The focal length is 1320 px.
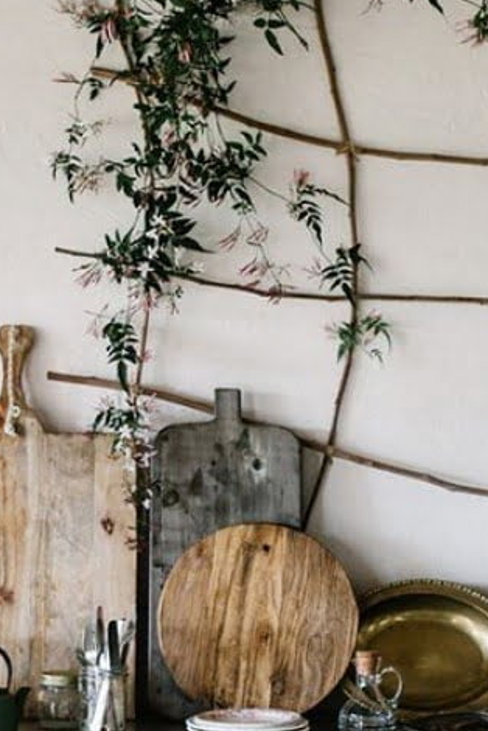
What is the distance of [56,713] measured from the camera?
278cm

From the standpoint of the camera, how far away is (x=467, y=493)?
121 inches

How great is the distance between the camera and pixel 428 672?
2982 mm

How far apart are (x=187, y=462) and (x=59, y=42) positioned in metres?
1.02

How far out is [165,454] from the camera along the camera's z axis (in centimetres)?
301

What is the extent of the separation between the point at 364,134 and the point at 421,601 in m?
1.08

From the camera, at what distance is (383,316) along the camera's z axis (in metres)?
3.10

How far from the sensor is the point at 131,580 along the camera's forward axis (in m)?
2.95

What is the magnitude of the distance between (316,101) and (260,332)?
55cm

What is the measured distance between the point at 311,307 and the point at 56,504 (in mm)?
744

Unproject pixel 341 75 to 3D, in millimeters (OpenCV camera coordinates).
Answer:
(223, -668, 3127)

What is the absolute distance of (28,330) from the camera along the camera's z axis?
9.98 ft

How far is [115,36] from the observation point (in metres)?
3.05

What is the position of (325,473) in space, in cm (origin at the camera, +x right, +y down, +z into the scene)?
(19, 25, 306)

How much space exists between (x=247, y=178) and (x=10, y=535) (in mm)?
982

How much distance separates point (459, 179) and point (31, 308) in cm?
104

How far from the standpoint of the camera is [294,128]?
312 cm

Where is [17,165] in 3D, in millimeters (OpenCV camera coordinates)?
(-527, -464, 3090)
